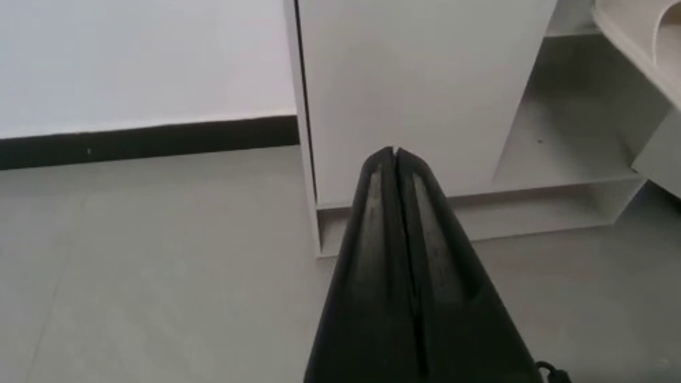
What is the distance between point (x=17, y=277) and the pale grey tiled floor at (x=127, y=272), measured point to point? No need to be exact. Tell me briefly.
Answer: Just about 19 cm.
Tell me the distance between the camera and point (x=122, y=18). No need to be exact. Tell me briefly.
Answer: Somewhere near 72 cm.
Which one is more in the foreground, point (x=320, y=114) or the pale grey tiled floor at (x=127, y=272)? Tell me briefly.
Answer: Should be point (x=320, y=114).
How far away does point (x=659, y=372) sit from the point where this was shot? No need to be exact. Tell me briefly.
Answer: Depth: 70 cm.
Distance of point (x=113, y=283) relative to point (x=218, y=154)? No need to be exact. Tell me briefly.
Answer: 30 cm or so.
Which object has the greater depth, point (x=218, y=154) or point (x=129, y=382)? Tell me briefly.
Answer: Point (x=218, y=154), I'd say.
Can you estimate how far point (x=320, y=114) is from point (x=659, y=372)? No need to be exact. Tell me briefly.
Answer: About 69 cm apart.
